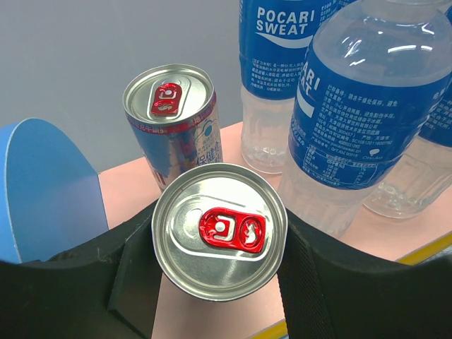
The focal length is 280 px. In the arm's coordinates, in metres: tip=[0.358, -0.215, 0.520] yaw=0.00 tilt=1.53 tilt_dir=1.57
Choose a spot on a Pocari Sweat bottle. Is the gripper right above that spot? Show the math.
Pocari Sweat bottle: at (377, 67)
Where the gripper would land: (217, 205)
Offset right in the picture: about 0.064 m
Offset up in the picture: about 0.020 m
Picture right, in the arm's axes = (cos(yaw), sin(yaw)) = (cos(0.00), sin(0.00)) = (1.000, 0.000)
Picture up, in the arm's axes = (-sin(yaw), cos(yaw)) = (0.000, 1.000)
Move = offset right * picture right + offset up * picture up = 0.064 * (1.000, 0.000) + 0.020 * (0.000, 1.000) = (0.064, 0.020) m
New position = tip + move = (0.358, -0.215) + (0.064, 0.020) = (0.422, -0.195) m
Distance to move = sqrt(0.064^2 + 0.020^2) = 0.067 m
Lined up (within 0.02 m)? 0.067 >= 0.02, so no
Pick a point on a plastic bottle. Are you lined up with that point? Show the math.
Plastic bottle: at (421, 176)
Where the gripper would land: (217, 205)
Offset right in the picture: about 0.143 m
Offset up in the picture: about 0.041 m
Picture right, in the arm's axes = (cos(yaw), sin(yaw)) = (cos(0.00), sin(0.00)) = (1.000, 0.000)
Picture up, in the arm's axes = (-sin(yaw), cos(yaw)) = (0.000, 1.000)
Move = offset right * picture right + offset up * picture up = 0.143 * (1.000, 0.000) + 0.041 * (0.000, 1.000) = (0.143, 0.041) m
New position = tip + move = (0.358, -0.215) + (0.143, 0.041) = (0.501, -0.174) m
Distance to move = sqrt(0.143^2 + 0.041^2) = 0.149 m
Lined up (within 0.02 m)? 0.149 >= 0.02, so no
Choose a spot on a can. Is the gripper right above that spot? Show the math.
Can: at (220, 217)
Where the gripper would land: (217, 205)
Offset right in the picture: about 0.003 m
Offset up in the picture: about -0.025 m
Picture right, in the arm's axes = (cos(yaw), sin(yaw)) = (cos(0.00), sin(0.00)) = (1.000, 0.000)
Picture up, in the arm's axes = (-sin(yaw), cos(yaw)) = (0.000, 1.000)
Move = offset right * picture right + offset up * picture up = 0.003 * (1.000, 0.000) + (-0.025) * (0.000, 1.000) = (0.003, -0.025) m
New position = tip + move = (0.358, -0.215) + (0.003, -0.025) = (0.361, -0.240) m
Distance to move = sqrt(0.003^2 + (-0.025)^2) = 0.025 m
Lined up (within 0.02 m)? 0.025 >= 0.02, so no
